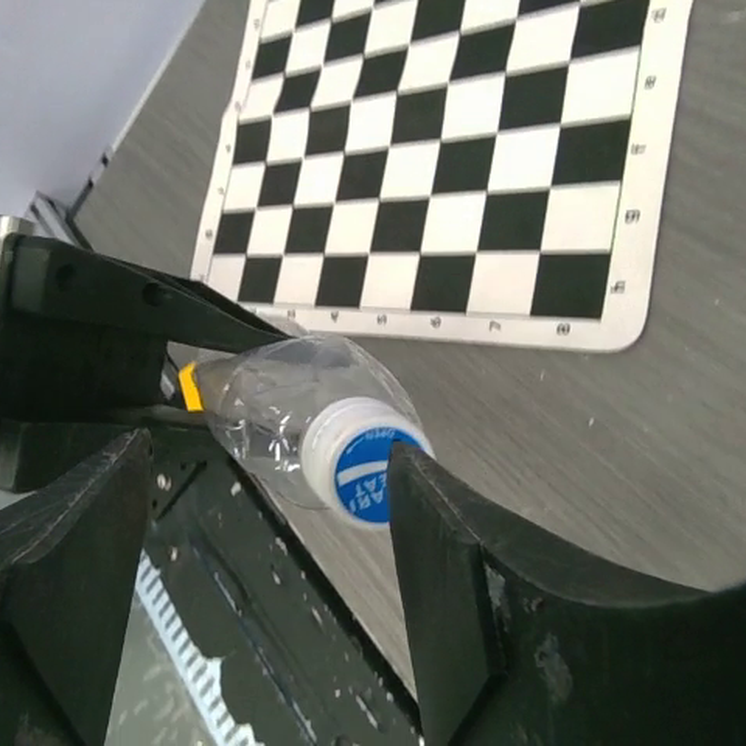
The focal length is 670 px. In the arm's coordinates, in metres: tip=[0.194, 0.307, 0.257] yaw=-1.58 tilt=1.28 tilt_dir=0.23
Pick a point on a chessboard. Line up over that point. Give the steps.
Chessboard: pixel (437, 190)
Where the gripper would land: (322, 465)
Offset right in the image ≈ -0.054 m (measured in the arm's xy plane; from this camera angle, the point appears right of the landing spot)
Offset up in the image ≈ 0.207 m
Image right, in the arm's axes = (cos(yaw), sin(yaw)) = (cos(-1.58), sin(-1.58)) = (-0.009, -1.000)
Image up, in the arm's axes = (-sin(yaw), cos(yaw)) = (1.000, -0.009)
Move = offset right × image right + offset up × image up = -0.054 × (-0.009, -1.000) + 0.207 × (1.000, -0.009) = (0.207, 0.052) m
New position = tip + move = (0.194, 0.307) + (0.207, 0.052) = (0.401, 0.359) m
Distance to move = √(0.207² + 0.052²) = 0.213 m
Lined up before the move (within 0.02 m)? 0.213 ≥ 0.02, so no
